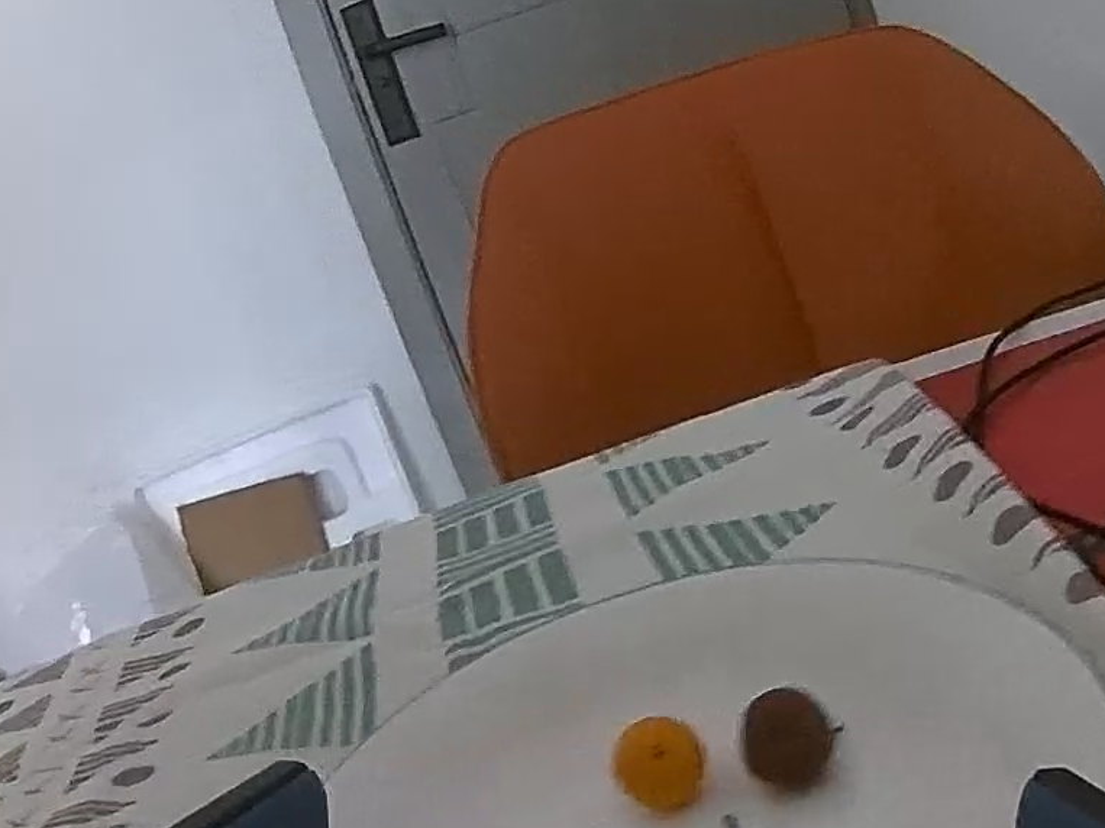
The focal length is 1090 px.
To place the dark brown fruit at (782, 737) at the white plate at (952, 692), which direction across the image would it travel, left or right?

right

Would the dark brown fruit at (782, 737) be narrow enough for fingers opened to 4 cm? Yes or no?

yes

